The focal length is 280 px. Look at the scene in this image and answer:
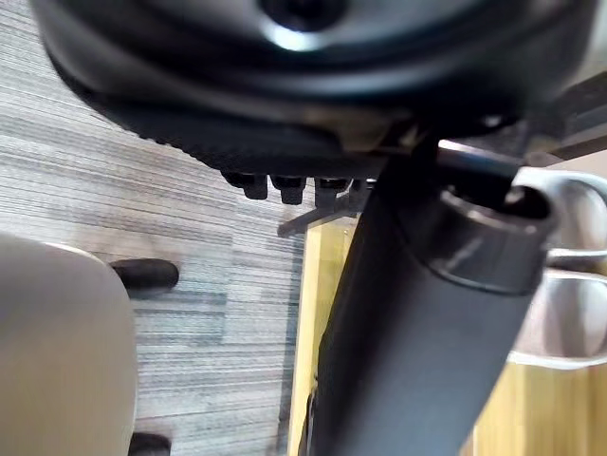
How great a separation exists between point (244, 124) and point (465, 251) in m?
0.043

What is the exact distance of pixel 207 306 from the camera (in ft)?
1.795

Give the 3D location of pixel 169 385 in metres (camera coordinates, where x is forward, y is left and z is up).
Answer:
(0.511, 0.267, -0.260)

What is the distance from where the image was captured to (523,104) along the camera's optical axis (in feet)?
0.140

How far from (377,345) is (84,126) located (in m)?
0.619

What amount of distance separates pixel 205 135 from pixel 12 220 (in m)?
0.580

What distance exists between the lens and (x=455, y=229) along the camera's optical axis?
43mm

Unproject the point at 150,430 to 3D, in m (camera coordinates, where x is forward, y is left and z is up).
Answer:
(0.493, 0.292, -0.332)

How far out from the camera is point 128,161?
499mm

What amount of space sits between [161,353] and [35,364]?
0.425 meters

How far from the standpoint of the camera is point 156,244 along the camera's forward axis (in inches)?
20.20

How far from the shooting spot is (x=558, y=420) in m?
0.279

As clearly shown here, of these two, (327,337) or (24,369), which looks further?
(24,369)

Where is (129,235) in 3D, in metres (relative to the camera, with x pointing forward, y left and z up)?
(0.495, 0.327, 0.012)

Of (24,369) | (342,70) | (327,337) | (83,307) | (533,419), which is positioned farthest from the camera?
(533,419)

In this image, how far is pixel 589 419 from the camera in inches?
12.03

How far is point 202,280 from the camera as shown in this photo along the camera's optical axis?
0.546m

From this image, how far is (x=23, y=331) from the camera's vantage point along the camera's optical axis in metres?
0.134

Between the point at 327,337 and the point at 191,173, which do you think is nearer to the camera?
the point at 327,337

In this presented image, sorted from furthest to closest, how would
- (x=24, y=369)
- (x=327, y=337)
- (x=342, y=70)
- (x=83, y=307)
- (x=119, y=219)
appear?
(x=119, y=219) > (x=83, y=307) > (x=24, y=369) > (x=327, y=337) > (x=342, y=70)

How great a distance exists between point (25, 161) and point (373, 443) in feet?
2.051
